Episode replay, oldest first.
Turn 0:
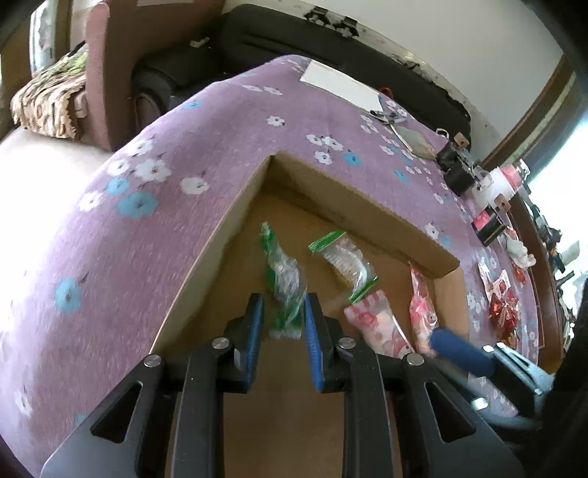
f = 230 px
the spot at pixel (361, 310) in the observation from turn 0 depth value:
13.0 centimetres
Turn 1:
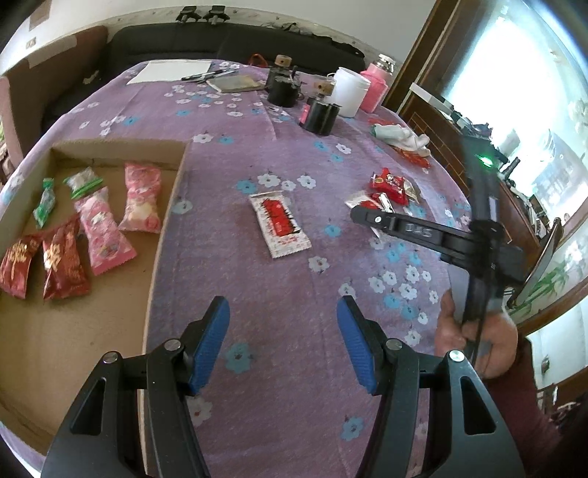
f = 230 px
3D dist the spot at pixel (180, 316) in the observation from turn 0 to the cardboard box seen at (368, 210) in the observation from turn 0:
13.8 centimetres
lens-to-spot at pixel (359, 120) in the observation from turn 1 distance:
45.8 centimetres
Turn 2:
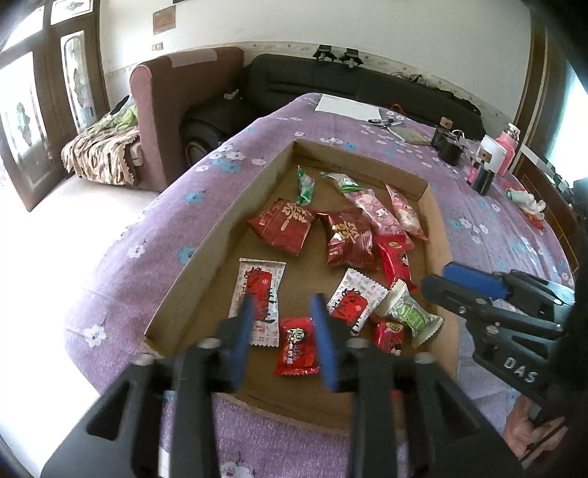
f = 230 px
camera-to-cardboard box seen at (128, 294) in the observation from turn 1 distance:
13.9 centimetres
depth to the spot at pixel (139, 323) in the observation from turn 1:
13.2 centimetres
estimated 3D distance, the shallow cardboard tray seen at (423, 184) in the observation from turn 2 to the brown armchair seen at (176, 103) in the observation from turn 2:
130.3 centimetres
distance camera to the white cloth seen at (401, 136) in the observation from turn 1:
38.4 centimetres
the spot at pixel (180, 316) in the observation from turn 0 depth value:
8.8 centimetres
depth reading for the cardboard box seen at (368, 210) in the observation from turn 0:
15.6 centimetres
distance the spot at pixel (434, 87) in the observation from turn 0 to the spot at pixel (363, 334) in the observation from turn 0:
166.5 centimetres
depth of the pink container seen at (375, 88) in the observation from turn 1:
46.1 centimetres
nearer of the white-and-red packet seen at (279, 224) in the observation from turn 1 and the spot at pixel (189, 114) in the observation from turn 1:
the white-and-red packet seen at (279, 224) in the observation from turn 1
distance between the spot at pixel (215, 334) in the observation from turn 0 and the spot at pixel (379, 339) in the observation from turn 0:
9.6 centimetres
